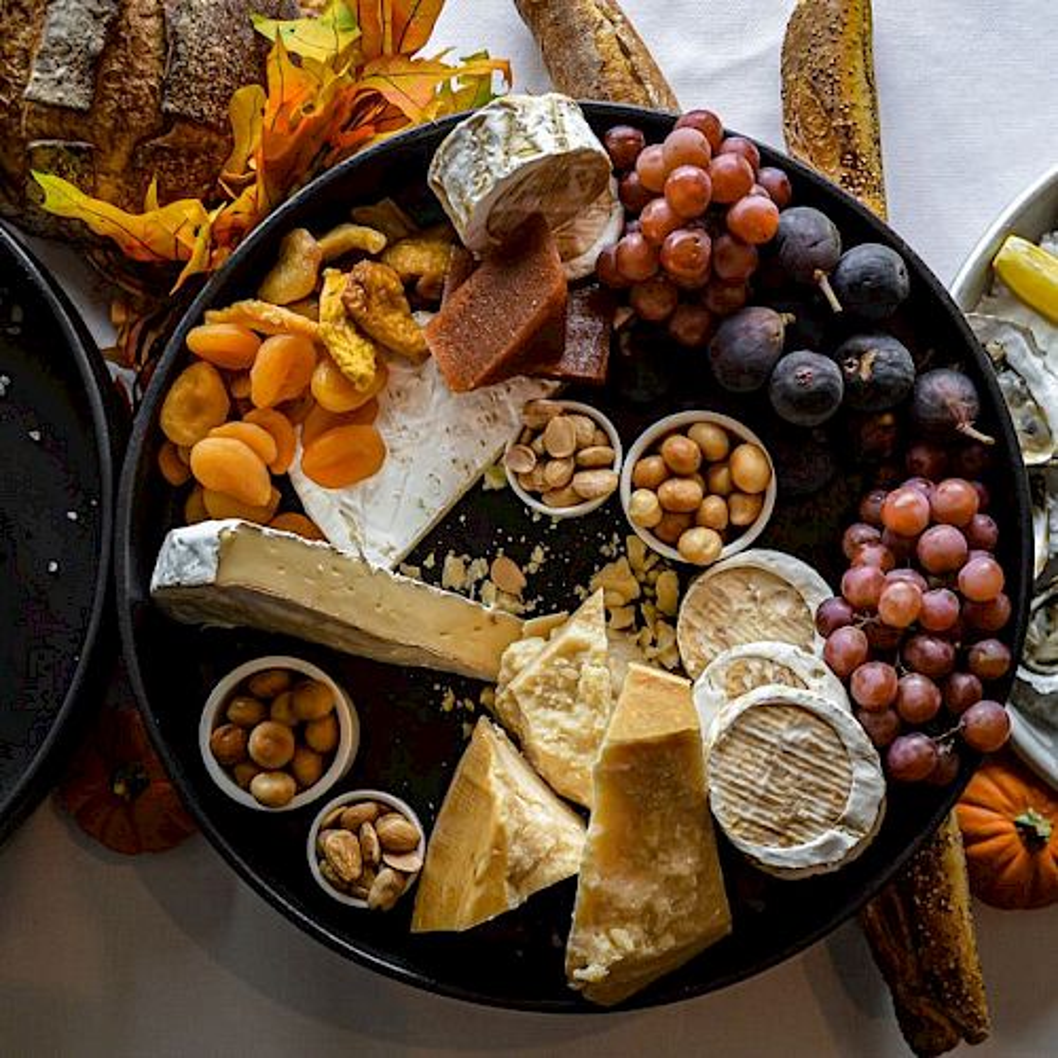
is the baguette at (929,946) thinner than 2.5in across
Return a boolean.
Answer: true
The triangular cheese wedge at (646,849) — real length, in inches?
Answer: 5.4in
Looking at the black ceramic plate at (576,544), how wide is it, in inches?
Answer: 15.8in
For a two-finger grasp, how wide is the round camembert cheese at (794,781), in inches?
Answer: 3.3in
Does a 4in opening suffice to grasp the small white bowl at (339,752) across its width? Return a boolean.
Answer: true
